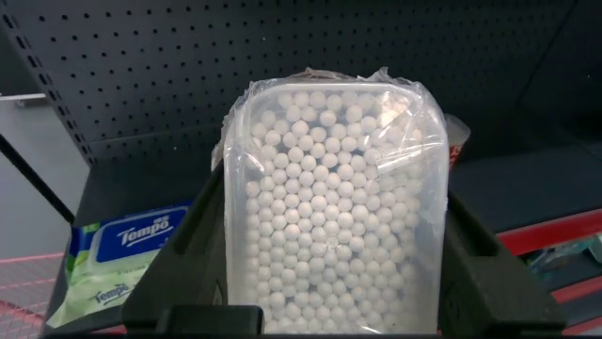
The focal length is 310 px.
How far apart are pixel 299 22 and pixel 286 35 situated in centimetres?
2.7

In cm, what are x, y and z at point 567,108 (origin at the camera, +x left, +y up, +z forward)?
(-60.6, 14.7, 68.5)

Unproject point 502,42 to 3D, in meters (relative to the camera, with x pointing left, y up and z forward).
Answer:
(-0.389, 0.250, 0.580)

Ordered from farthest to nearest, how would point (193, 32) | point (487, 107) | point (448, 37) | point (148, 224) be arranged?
point (487, 107)
point (448, 37)
point (193, 32)
point (148, 224)

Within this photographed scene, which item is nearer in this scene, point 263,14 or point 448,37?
point 263,14

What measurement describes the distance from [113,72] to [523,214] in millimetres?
641

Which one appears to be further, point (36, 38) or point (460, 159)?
point (460, 159)

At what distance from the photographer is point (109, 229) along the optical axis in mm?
355

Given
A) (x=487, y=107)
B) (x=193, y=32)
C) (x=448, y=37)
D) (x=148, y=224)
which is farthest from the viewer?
(x=487, y=107)

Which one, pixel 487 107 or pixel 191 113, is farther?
pixel 487 107

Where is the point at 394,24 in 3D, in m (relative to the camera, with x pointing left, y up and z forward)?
(-0.159, 0.245, 0.505)

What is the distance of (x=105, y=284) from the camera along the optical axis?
315mm

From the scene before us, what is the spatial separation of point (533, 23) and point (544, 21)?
0.024m

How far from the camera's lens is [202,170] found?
0.512 m

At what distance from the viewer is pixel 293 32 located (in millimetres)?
473

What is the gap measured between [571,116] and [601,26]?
6.94 inches

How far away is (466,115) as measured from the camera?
2.123 ft

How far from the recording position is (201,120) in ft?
1.726

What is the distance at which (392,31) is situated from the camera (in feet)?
1.678

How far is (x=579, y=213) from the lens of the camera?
46.9 centimetres

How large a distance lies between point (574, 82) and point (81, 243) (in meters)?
0.987

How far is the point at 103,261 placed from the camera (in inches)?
12.55

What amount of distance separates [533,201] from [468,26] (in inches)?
12.44
